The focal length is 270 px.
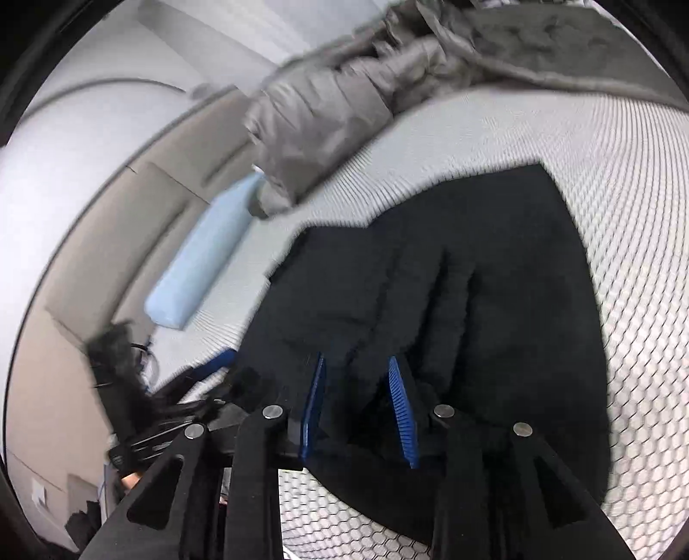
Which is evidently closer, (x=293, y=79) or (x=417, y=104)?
(x=293, y=79)

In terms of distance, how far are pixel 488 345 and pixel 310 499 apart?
189 mm

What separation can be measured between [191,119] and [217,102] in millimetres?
293

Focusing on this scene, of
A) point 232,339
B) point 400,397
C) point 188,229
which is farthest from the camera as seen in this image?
point 188,229

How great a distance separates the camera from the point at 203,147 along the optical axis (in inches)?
48.34

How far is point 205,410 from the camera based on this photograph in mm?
157

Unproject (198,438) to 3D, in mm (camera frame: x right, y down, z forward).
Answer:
(-48, 44, 60)

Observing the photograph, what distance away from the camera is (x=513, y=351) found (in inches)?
5.24

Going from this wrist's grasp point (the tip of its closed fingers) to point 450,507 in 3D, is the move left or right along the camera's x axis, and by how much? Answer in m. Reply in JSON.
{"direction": "right", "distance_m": 0.020}

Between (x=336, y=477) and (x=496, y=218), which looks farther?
(x=496, y=218)

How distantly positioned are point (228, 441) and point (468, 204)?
23.3 cm

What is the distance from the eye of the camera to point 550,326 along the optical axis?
0.410ft

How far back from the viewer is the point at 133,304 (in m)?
0.86

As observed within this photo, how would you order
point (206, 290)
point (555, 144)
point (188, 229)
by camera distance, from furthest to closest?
point (188, 229) → point (206, 290) → point (555, 144)

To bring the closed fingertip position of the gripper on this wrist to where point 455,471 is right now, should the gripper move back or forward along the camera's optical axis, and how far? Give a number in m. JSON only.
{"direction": "back", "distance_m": 0.077}

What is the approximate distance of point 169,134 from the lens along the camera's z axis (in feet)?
3.55

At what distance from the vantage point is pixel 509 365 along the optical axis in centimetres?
13.0

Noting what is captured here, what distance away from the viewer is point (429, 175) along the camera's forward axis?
370 mm

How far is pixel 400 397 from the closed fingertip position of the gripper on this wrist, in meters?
0.04

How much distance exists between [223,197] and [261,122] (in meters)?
0.69

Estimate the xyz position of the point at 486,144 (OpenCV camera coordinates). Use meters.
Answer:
(0.199, -0.227, 0.321)

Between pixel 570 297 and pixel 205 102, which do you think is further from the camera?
pixel 205 102

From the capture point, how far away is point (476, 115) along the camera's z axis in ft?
1.32

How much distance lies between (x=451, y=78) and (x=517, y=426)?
825 millimetres

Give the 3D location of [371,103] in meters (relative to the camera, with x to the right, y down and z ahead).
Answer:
(0.040, -0.488, 0.550)

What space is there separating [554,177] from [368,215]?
0.937ft

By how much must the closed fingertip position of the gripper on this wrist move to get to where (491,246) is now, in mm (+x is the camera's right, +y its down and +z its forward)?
(100, -71, 47)
